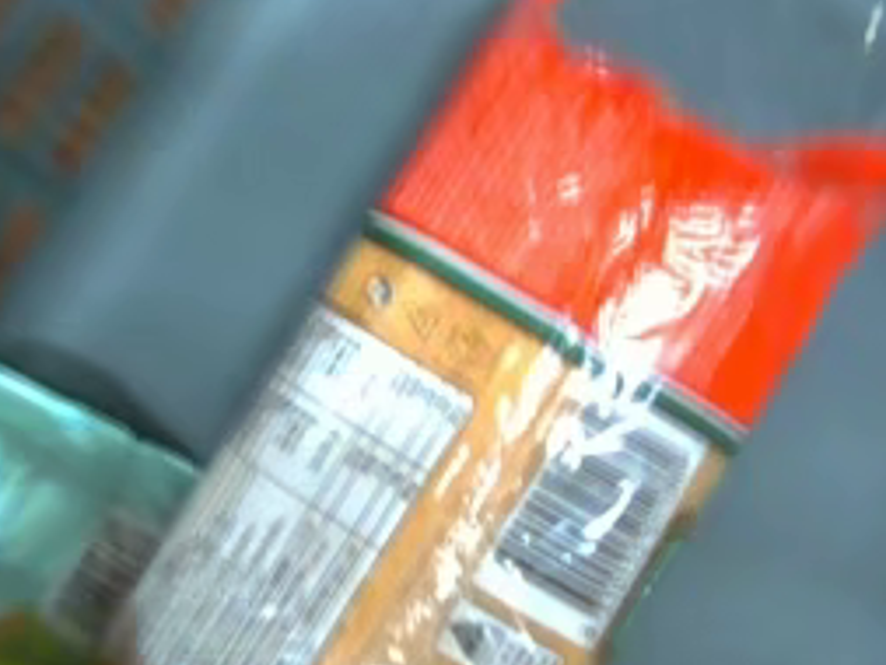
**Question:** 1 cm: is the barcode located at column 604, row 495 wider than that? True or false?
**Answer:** True.

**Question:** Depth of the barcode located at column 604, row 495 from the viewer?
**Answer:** 21 cm.

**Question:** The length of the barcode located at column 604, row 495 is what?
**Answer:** 4 cm.

